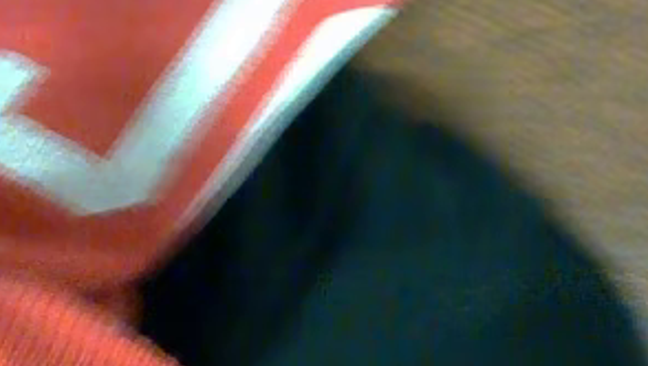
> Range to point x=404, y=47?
14.1 centimetres
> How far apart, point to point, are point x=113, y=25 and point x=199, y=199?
2.9 centimetres
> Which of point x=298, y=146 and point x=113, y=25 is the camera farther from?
point x=298, y=146
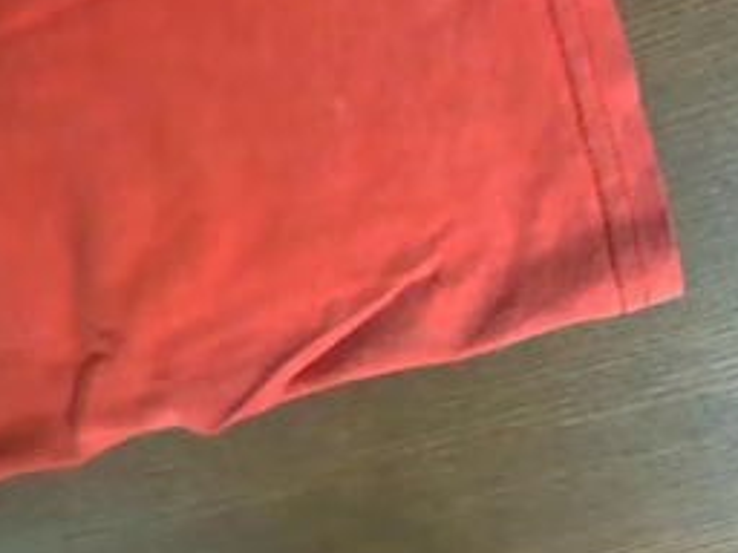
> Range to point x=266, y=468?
28.0 centimetres
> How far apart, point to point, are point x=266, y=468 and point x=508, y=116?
12.4 centimetres
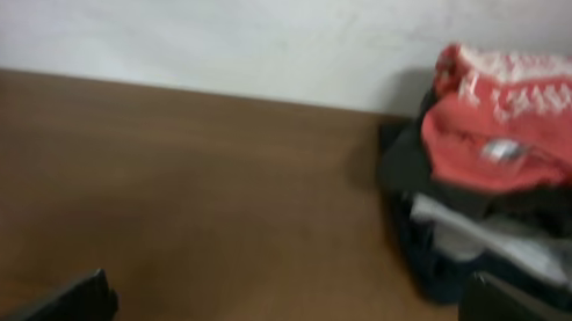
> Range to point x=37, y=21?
60.9 centimetres
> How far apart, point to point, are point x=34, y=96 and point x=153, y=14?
25.1 centimetres
